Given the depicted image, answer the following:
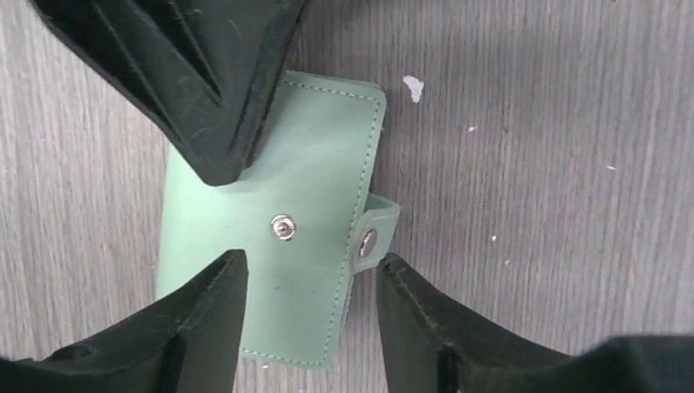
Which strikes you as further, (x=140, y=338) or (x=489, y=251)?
(x=489, y=251)

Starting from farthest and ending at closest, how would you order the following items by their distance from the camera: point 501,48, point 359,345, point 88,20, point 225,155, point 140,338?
point 359,345, point 501,48, point 225,155, point 88,20, point 140,338

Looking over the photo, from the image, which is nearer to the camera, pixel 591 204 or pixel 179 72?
pixel 179 72

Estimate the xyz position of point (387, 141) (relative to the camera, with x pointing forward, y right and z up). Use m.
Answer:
(0.193, 0.015, 0.021)

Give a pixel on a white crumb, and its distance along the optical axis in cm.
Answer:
[411, 88], 18.9 cm

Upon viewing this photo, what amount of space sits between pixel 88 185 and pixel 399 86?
0.428 feet

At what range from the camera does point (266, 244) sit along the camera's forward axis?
17.3cm

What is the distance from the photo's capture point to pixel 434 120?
192mm

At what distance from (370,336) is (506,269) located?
0.205ft

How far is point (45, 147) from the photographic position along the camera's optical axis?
193 millimetres

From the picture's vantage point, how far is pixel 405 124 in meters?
0.192

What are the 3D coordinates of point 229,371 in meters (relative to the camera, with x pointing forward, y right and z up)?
(0.115, -0.028, -0.042)

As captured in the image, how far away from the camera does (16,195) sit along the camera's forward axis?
0.197 m

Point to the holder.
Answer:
[297,197]

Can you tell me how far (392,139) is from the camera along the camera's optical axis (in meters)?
0.193

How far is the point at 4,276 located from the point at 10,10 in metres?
0.110

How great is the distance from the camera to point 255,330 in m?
0.178

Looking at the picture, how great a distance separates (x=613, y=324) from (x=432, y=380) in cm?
16.6

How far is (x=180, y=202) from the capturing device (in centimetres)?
17.5
